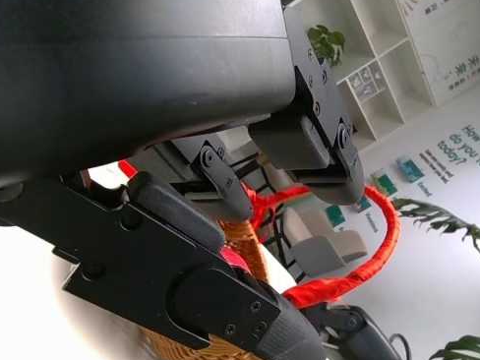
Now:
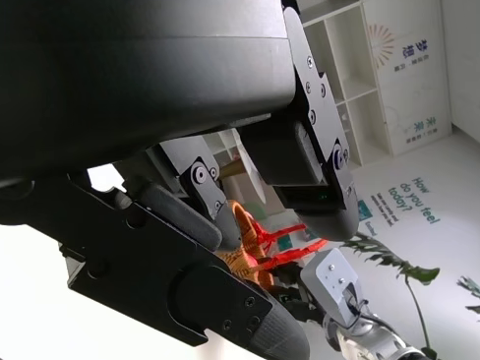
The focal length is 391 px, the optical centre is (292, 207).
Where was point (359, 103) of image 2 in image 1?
[391, 57]
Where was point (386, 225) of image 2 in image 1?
[440, 183]
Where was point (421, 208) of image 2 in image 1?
[476, 158]
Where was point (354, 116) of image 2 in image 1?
[388, 72]
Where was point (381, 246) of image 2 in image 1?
[442, 211]
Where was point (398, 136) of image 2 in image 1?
[439, 84]
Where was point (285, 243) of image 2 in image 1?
[336, 217]
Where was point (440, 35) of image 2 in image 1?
out of view
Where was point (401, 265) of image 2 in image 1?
[467, 228]
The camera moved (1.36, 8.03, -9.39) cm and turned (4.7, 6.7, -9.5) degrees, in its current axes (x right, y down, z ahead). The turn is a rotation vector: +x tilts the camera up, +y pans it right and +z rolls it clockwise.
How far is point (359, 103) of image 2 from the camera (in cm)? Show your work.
Same point in image 1: (391, 57)
Lens distortion: small
Without the rotation = (391, 57) rotated by (-4.7, -6.7, 9.5) degrees = (361, 109)
Parallax in y = 109 - 103 = 6 px, too small to triangulate
Estimated depth ≈ 411.0 cm
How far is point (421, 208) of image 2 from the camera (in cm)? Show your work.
Same point in image 1: (476, 158)
Lens distortion: small
Without the rotation = (476, 158) rotated by (-4.7, -6.7, 9.5) degrees = (425, 217)
Parallax in y = 217 - 208 = 9 px, too small to triangulate
Estimated depth ≈ 355.7 cm
